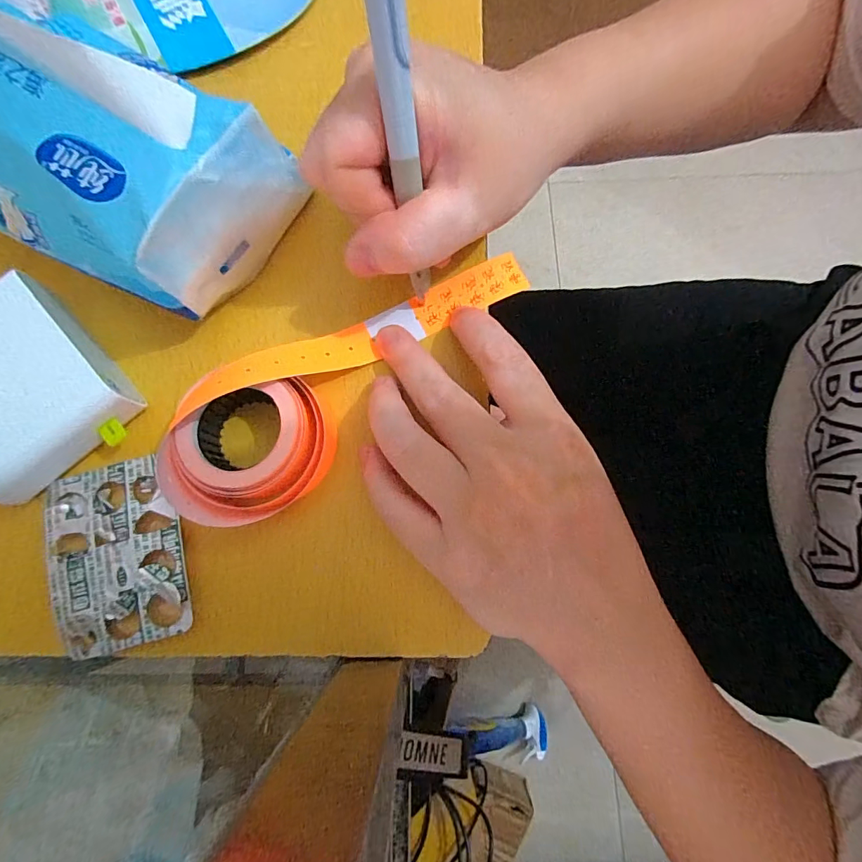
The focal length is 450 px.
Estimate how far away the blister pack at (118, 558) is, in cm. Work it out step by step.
Edges: (103, 466), (128, 649)
True size: about 7.9 cm
Size in the image = sqrt((128 - 103)^2 + (649 - 466)^2) = 185 px
Distance from the camera = focal length * true size / size in the image = 450 * 7.9 / 185 = 19.2 cm
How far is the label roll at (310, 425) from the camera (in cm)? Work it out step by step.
Edges: (164, 498), (518, 262)
True size: about 19.4 cm
Size in the image = sqrt((518 - 164)^2 + (498 - 262)^2) = 425 px
Distance from the camera = focal length * true size / size in the image = 450 * 19.4 / 425 = 20.5 cm
